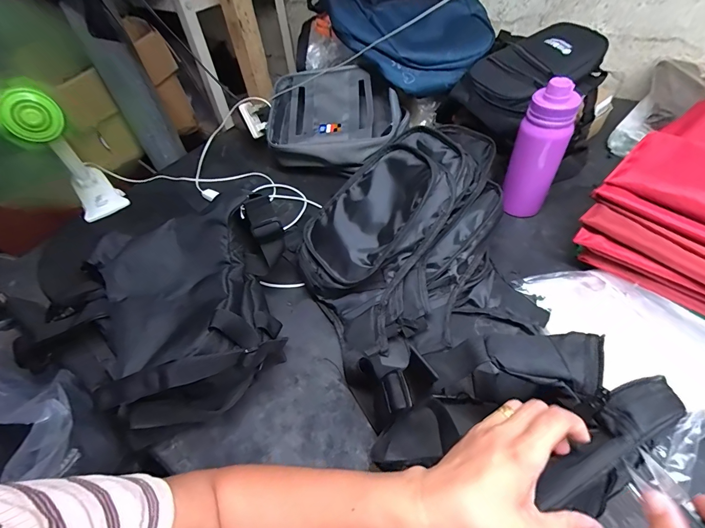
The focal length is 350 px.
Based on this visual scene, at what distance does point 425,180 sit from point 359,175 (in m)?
0.126

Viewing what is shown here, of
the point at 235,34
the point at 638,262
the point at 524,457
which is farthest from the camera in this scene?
the point at 235,34

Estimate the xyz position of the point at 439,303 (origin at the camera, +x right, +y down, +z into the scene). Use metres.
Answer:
(0.132, 0.059, 0.534)

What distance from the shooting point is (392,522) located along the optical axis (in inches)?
10.44

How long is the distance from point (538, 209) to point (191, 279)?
0.620 metres

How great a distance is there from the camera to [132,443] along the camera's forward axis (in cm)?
42.2

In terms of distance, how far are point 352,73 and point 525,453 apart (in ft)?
2.637

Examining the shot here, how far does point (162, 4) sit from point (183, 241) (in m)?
0.982

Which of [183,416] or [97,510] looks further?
[183,416]

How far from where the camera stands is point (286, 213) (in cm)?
72.9

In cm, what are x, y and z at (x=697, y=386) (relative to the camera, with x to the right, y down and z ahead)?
(41.3, 14.7, 42.2)

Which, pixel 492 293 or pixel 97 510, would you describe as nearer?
pixel 97 510

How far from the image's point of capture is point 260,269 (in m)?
0.566

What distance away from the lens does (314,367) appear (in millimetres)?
507

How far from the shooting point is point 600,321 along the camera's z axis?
50.0cm

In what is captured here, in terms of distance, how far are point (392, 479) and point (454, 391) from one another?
0.621ft

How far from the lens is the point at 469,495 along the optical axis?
0.252 metres

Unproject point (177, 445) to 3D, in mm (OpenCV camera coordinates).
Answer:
(-223, 230, 447)

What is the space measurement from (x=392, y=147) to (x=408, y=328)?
28.8 cm

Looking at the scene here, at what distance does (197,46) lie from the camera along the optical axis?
116.6 cm

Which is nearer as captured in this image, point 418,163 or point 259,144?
point 418,163

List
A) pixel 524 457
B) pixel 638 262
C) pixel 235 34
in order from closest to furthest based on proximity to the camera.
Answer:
pixel 524 457, pixel 638 262, pixel 235 34

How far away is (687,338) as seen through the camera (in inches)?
17.81
